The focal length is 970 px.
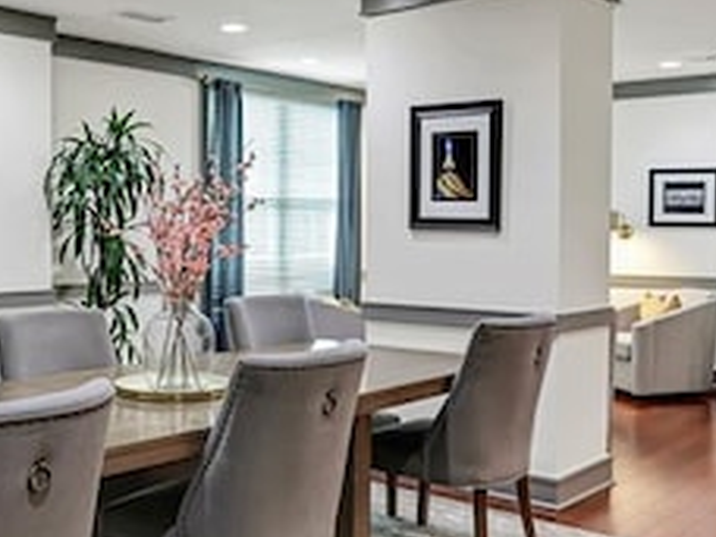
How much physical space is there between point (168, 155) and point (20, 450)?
5.13m

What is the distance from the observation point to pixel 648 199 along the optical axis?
27.5ft

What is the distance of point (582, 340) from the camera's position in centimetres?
472

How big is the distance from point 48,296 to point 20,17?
1.65 meters

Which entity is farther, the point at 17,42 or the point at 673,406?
the point at 673,406

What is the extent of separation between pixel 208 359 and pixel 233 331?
33.3 inches

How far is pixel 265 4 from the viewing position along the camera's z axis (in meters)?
5.34

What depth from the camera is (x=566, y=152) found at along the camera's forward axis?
14.6 feet

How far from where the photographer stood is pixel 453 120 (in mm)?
4708

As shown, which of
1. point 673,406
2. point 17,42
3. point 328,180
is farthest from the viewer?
point 328,180

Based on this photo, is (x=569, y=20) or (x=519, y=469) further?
(x=569, y=20)

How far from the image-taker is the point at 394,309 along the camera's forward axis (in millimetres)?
4998

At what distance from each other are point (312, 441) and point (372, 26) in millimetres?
2912

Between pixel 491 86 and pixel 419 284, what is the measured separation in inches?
41.0

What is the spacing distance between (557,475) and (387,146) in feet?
5.88

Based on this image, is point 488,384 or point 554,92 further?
point 554,92

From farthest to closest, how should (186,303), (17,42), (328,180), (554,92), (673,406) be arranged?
(328,180)
(673,406)
(17,42)
(554,92)
(186,303)

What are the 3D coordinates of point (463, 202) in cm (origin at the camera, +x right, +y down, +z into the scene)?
(49, -32, 469)

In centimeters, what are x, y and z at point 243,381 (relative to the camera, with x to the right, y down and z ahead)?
(-30, 29, 246)

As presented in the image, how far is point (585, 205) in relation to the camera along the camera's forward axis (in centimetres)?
465

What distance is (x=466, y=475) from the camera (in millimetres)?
3477

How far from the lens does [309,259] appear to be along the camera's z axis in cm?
829

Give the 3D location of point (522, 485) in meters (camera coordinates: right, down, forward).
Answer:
(0.62, 0.83, 3.82)
